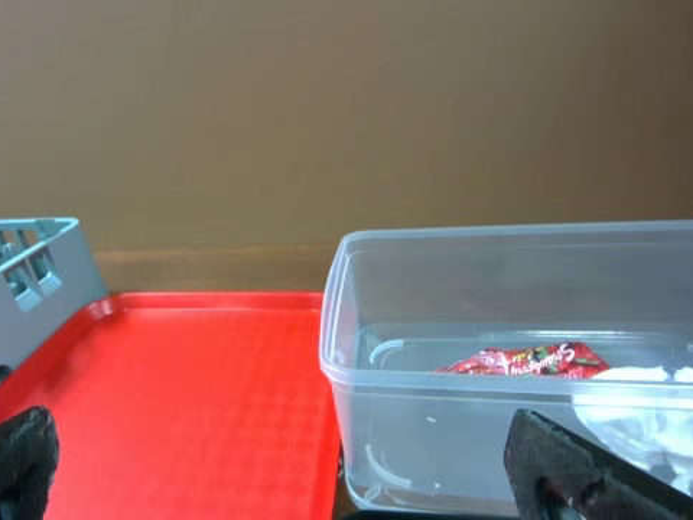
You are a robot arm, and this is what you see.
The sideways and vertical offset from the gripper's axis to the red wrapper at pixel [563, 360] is 21.0 cm to the right and 14.2 cm down.
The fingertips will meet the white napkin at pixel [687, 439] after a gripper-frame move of 19.0 cm to the right, 9.6 cm down and 9.3 cm forward.
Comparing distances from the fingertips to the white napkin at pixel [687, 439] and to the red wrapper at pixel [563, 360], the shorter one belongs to the white napkin.
